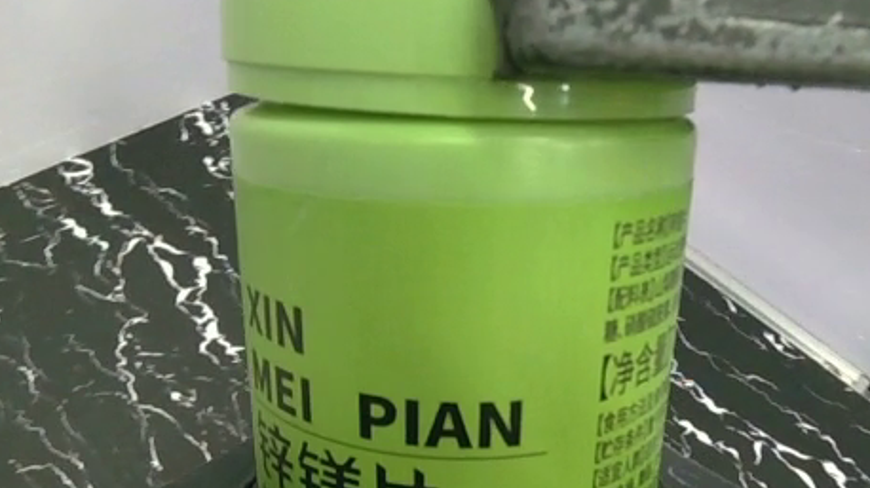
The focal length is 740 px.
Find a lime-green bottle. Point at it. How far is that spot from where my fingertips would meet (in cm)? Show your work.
Where the fingertips would meet: pixel (458, 408), depth ≈ 14.9 cm
Lime-green bottle: pixel (462, 238), depth ≈ 6.4 cm
Ahead = object depth - fingertip depth = 6.4 - 14.9 = -8.5 cm
Right of the fingertips ≈ 0.1 cm
Down from the fingertips ≈ -2.6 cm
Total distance = sqrt(ahead^2 + right^2 + down^2) = sqrt((-8.5)^2 + 0.1^2 + (-2.6)^2) = 8.9 cm
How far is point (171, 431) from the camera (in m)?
0.534
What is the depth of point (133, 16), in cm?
64.1
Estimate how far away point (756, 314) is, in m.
0.699
